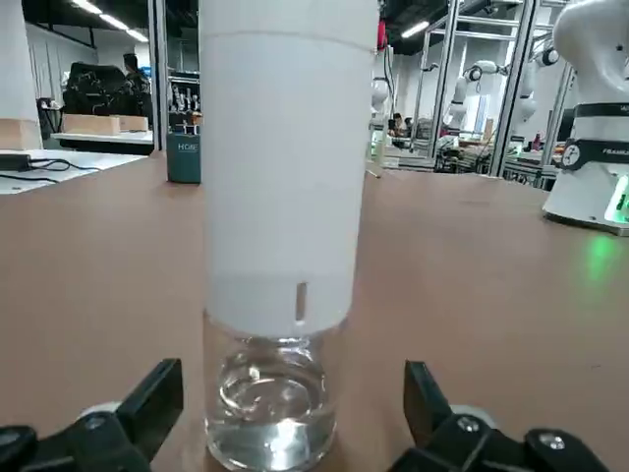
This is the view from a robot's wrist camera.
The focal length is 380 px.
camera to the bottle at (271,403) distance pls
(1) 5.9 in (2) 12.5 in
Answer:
1
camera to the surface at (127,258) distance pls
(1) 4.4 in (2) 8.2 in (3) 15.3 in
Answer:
3
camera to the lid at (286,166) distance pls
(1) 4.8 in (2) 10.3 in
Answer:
1
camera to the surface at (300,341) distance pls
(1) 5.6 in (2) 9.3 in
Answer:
1
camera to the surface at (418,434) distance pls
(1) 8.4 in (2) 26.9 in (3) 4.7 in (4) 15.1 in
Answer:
3
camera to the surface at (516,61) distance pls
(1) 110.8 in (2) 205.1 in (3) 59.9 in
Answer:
3
